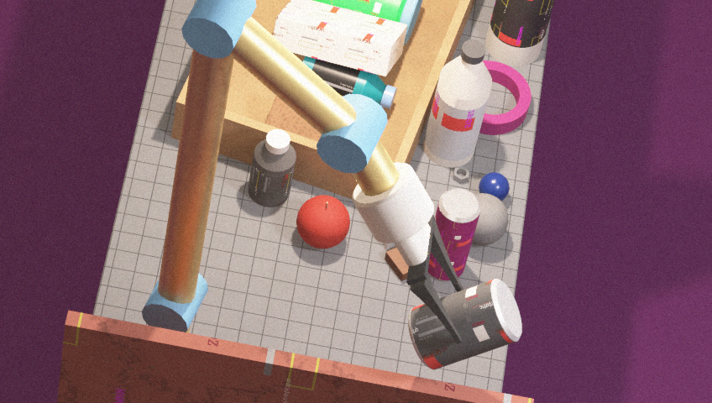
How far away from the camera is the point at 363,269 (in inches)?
154.36

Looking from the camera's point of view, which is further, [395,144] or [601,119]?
[601,119]

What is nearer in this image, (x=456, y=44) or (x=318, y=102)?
(x=318, y=102)

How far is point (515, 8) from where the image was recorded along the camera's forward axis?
406.4 cm

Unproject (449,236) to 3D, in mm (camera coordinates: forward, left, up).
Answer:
(3847, -116, -43)

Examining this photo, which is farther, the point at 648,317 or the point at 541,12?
the point at 648,317

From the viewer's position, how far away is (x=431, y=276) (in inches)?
154.64

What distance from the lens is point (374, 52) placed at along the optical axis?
13.121 feet

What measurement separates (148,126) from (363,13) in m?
0.327

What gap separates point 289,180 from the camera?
3.932 metres

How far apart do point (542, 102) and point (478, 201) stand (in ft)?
4.214

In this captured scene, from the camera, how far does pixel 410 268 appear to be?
338.9 centimetres

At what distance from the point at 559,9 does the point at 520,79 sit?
3.736 feet

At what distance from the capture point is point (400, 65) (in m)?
4.124

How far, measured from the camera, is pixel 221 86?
3289mm

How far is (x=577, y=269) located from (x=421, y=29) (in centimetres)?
85.8

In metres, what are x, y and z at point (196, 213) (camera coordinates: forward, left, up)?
(3.468, 0.179, -0.014)

